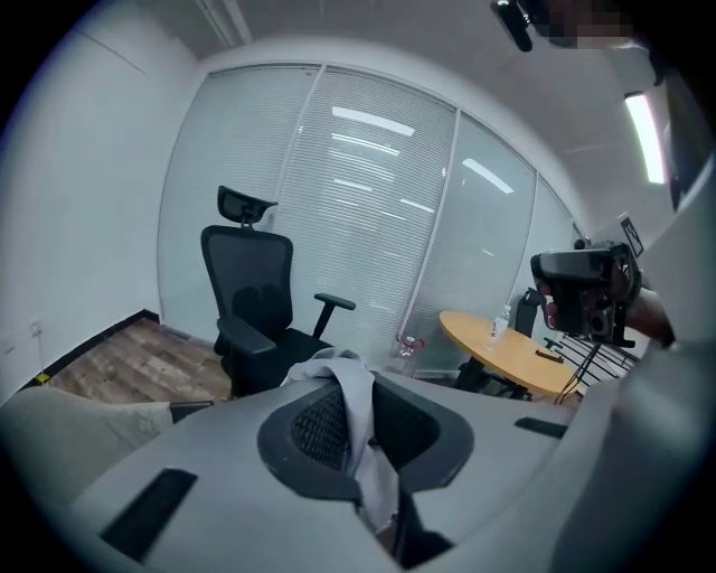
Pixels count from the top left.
| the cloth at (356, 407) distance from lens | 3 in. |
| range to the surface at (234, 287) | 27 in. |
| nearest to cam (the surface at (474, 354)|the surface at (338, 336)) | The surface at (474, 354). |
| sensor-to-surface at (220, 381) distance | 35 in. |
| direct distance the surface at (455, 232)–the cloth at (356, 407) | 55 in. |
| the surface at (440, 276) camera distance | 49 in. |
